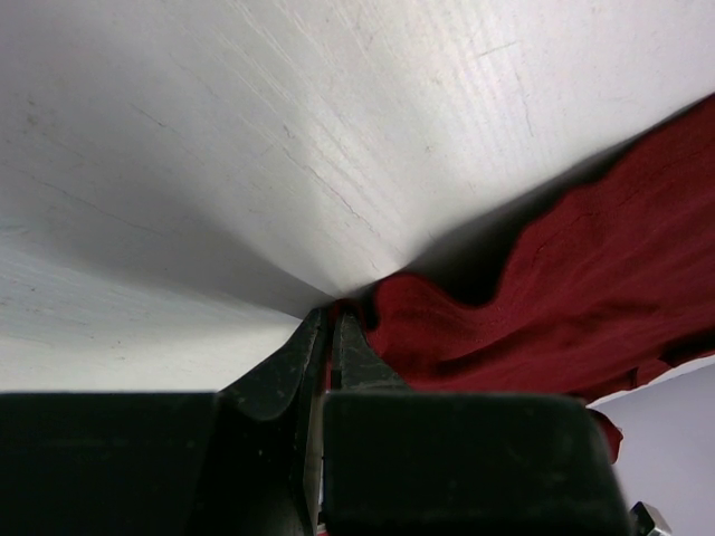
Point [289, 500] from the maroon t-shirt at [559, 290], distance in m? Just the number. 0.127
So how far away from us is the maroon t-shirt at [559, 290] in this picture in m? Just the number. 0.159
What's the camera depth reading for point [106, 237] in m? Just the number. 0.092
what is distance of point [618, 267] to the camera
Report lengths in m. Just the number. 0.169
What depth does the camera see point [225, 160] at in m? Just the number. 0.083
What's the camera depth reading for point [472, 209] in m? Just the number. 0.119
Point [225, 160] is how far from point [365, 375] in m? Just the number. 0.050
